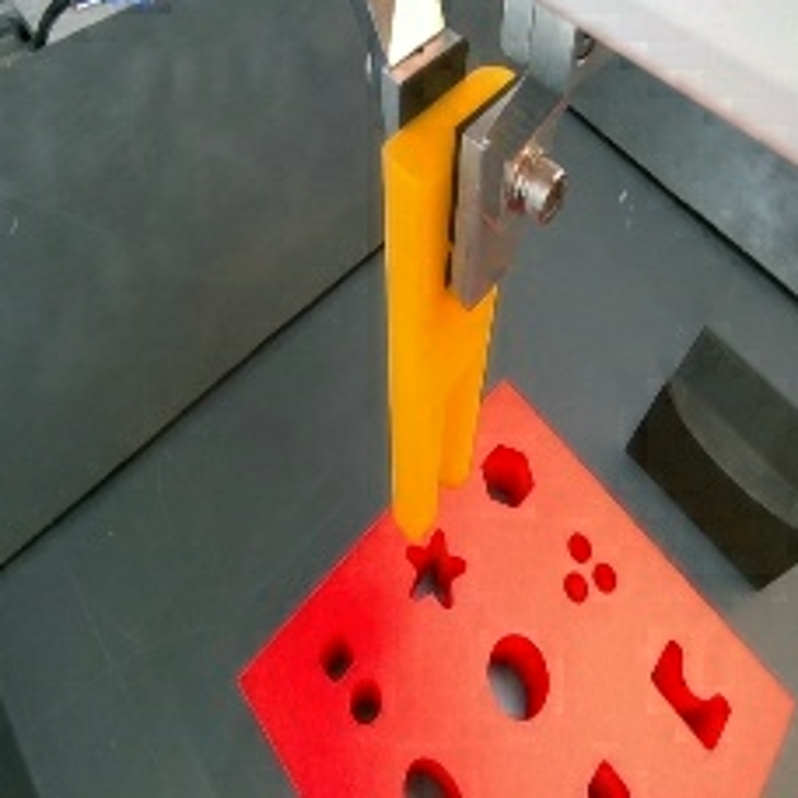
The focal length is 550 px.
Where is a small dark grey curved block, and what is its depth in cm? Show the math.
Pixel: (736, 446)
Opposite edges: (686, 513), (793, 407)
Size in the image = √((793 − 686)² + (513 − 407)²) = 151 px
True size ≈ 11.0 cm
Depth = focal length × true size / size in the image = 550 × 11.0 / 151 = 40.1 cm
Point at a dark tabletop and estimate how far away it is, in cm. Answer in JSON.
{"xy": [152, 292], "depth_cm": 39.8}
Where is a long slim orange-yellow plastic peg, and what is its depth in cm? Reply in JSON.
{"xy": [432, 341], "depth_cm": 15.6}
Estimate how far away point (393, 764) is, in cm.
28.9
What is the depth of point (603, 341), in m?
0.487
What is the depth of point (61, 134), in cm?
36.3
